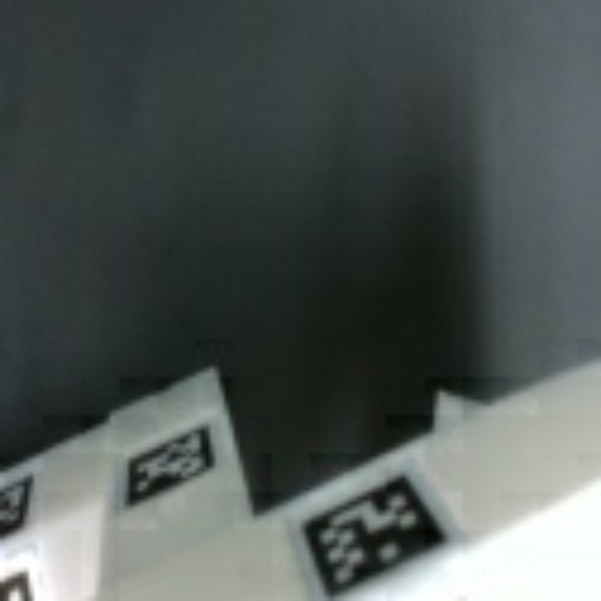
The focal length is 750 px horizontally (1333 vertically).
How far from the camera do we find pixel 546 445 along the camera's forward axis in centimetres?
14.0

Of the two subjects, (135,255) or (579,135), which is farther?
(579,135)

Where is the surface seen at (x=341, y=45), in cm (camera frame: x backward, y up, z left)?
(-20.7, 3.9, -1.1)

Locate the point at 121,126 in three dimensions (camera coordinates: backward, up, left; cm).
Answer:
(-19.7, 2.6, 4.7)

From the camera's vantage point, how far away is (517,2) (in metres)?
0.22

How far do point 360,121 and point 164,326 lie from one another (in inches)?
2.45

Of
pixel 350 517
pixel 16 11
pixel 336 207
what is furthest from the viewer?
pixel 336 207

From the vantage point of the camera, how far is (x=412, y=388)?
220mm

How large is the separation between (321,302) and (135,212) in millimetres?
53

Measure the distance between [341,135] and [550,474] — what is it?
0.303ft

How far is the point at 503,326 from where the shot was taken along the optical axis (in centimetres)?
22.4

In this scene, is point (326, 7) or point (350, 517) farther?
point (326, 7)

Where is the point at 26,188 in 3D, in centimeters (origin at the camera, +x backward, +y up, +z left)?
(-19.3, 1.7, 7.2)

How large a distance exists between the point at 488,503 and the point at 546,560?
10 mm

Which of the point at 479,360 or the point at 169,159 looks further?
the point at 479,360

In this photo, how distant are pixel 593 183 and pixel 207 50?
11.3 cm

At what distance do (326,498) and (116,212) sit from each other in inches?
3.43

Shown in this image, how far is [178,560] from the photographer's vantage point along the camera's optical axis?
0.436ft

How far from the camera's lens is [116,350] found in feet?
0.66

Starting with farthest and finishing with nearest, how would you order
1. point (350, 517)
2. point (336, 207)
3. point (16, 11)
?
point (336, 207) → point (16, 11) → point (350, 517)

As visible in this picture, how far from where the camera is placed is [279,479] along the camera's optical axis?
0.21 meters

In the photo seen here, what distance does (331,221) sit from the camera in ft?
0.69

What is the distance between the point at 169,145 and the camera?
0.20 metres
